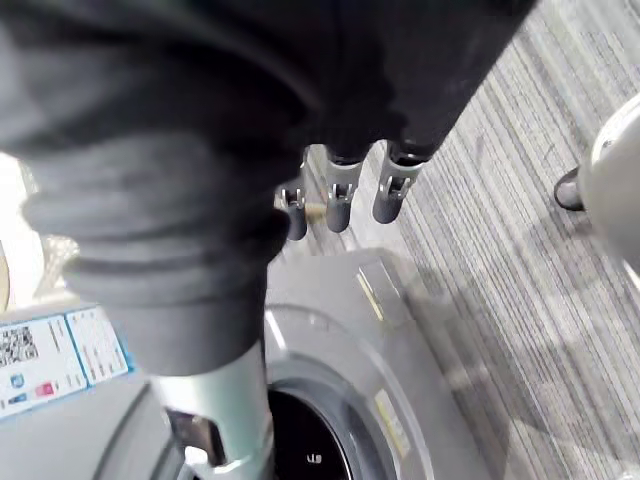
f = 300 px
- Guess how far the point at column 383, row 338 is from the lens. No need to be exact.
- ~51 centimetres
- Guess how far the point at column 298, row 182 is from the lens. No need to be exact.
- ~14 centimetres
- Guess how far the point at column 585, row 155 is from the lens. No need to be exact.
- ~46 centimetres
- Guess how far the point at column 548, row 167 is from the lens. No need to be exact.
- ~49 centimetres
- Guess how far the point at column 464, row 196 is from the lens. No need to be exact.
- ~57 centimetres
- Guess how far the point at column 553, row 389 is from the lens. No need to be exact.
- ~53 centimetres
